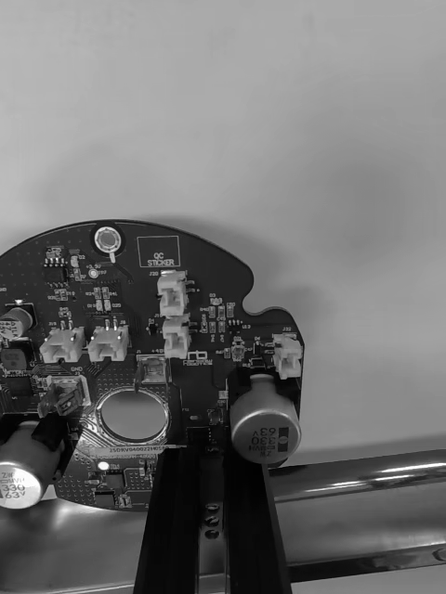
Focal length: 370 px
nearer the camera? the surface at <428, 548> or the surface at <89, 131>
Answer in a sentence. That would be the surface at <89, 131>.
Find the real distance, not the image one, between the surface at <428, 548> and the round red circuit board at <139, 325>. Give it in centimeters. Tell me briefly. 13 cm or so.
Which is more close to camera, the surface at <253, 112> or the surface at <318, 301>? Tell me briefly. The surface at <253, 112>, it seems.
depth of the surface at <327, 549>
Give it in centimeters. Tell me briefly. Approximately 13 cm.
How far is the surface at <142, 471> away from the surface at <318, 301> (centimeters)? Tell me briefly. Straight line: 8 cm.
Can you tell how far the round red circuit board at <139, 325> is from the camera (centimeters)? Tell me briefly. Roughly 9 cm.
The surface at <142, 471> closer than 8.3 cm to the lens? no
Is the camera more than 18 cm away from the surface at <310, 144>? no
